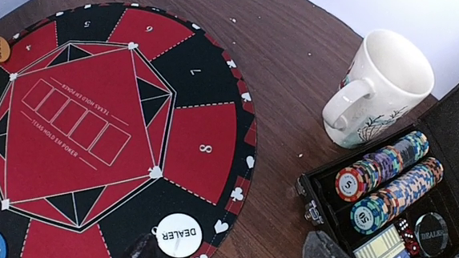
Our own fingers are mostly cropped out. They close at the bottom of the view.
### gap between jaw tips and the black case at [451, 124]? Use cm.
Approximately 36.1 cm.

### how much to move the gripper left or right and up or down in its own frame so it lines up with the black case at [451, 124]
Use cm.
Right: 30.4 cm and down: 5.5 cm.

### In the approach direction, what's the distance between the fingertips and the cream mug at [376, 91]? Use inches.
Approximately 6.1 in.

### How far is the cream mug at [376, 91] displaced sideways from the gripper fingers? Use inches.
Right: 5.5 in.

